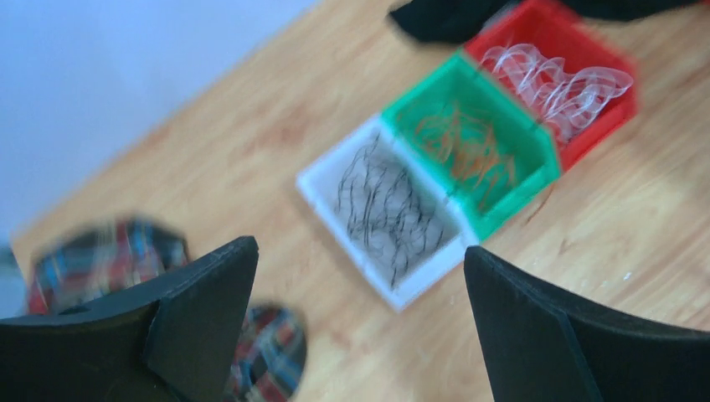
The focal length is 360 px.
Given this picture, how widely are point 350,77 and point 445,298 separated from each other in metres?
0.33

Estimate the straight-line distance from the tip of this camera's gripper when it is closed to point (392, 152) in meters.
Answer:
0.27

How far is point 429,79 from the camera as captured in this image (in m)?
0.41

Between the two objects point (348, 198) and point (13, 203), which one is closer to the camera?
point (348, 198)

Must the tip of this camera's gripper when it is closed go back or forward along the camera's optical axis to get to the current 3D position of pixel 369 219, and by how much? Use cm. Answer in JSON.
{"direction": "forward", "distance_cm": 27.0}

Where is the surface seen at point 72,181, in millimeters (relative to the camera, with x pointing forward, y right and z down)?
(529, -429, -35)

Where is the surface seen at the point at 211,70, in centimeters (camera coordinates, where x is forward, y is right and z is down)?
(53.8, -22.5, -20.1)

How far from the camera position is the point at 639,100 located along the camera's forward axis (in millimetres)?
447

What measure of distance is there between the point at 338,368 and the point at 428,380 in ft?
0.34

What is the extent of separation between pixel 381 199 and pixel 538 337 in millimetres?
345

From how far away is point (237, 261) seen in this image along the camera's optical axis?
5.04 inches

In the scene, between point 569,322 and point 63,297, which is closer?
point 569,322

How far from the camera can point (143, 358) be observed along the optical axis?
74 millimetres

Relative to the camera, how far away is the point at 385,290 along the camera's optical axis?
0.38 m

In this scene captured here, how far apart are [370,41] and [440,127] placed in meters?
0.18

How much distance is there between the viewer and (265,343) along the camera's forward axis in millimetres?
412

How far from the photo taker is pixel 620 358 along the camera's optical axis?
0.194 feet

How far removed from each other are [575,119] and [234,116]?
0.45m

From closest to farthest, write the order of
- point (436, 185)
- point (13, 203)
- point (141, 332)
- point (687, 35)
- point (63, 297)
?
point (141, 332) < point (436, 185) < point (63, 297) < point (687, 35) < point (13, 203)

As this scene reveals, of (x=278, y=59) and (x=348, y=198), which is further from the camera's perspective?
(x=278, y=59)

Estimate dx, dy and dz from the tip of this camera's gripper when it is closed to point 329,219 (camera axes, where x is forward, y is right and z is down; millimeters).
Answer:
(236, -33, -3)

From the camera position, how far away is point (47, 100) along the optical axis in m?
0.43

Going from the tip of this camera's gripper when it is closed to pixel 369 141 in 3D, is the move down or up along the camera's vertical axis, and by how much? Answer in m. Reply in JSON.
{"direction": "up", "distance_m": 0.090}

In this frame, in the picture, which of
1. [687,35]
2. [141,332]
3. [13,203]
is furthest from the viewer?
[13,203]

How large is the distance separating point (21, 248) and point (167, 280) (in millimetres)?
624

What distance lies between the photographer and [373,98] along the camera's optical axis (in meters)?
0.50

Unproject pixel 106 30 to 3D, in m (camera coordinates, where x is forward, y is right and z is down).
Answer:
(0.408, -0.291, -0.199)
